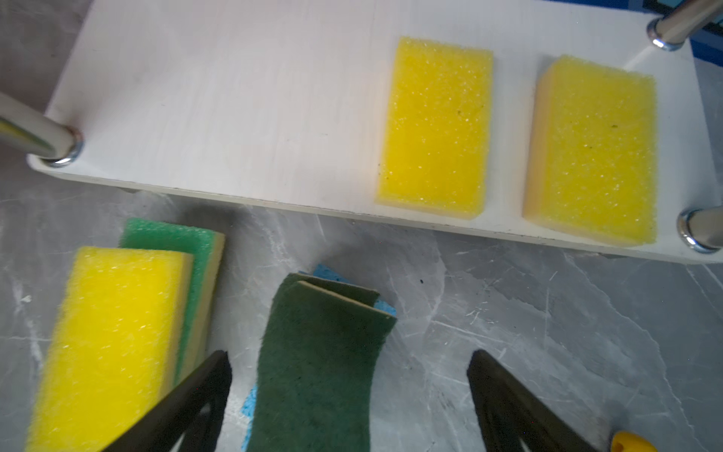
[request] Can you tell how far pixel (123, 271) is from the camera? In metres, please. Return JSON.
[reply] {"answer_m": 0.167}
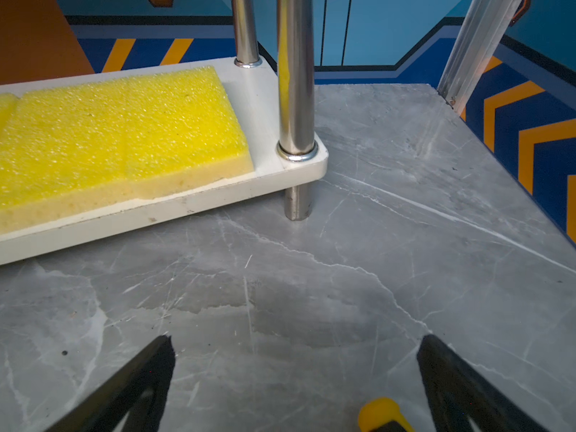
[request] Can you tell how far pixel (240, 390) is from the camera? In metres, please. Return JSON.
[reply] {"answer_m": 0.147}
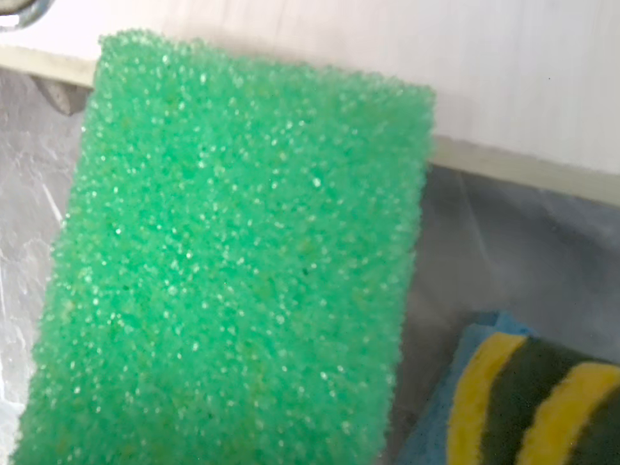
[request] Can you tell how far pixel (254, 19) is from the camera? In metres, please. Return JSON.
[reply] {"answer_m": 0.131}
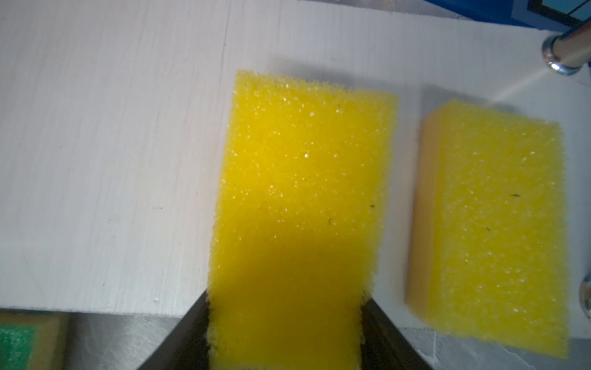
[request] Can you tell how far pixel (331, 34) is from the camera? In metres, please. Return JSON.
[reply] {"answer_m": 0.146}
